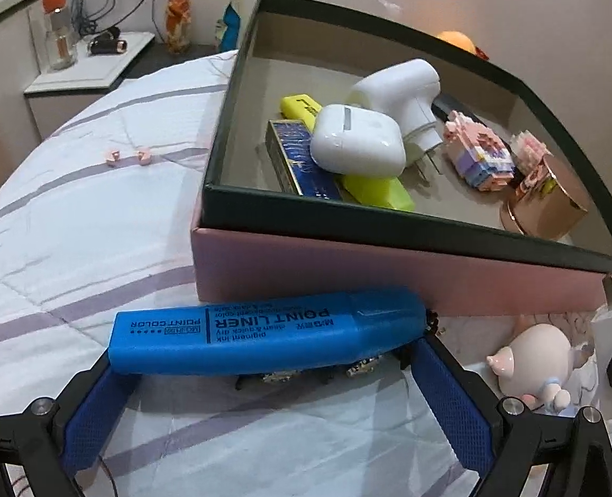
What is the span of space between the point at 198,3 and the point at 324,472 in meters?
1.149

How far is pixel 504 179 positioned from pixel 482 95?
0.489 feet

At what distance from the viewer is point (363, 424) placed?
106mm

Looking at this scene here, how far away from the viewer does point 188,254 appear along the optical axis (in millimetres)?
126

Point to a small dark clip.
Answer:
[361,367]

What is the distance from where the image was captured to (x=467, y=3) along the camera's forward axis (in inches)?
30.62

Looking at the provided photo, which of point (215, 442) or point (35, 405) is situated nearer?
point (35, 405)

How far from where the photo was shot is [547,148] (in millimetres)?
237

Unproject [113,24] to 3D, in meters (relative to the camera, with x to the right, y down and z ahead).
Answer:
(-0.631, -0.770, 0.768)

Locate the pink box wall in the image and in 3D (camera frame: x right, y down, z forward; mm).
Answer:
(388,276), at (27, 9, 105)

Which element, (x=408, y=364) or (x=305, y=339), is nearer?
(x=305, y=339)

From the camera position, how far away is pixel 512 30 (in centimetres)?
82.9

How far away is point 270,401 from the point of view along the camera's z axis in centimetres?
10.4

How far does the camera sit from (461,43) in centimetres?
77.0

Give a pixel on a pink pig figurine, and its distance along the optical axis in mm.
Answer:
(536,361), 110 mm

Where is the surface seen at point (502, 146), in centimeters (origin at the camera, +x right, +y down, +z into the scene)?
(14.5, -7.2, 19.8)

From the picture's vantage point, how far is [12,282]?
9.5cm

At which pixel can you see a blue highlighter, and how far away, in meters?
[266, 334], 0.092 meters

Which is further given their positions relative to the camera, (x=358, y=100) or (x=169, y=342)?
(x=358, y=100)

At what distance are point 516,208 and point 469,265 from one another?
0.113 meters

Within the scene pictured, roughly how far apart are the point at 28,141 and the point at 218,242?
1.021 m
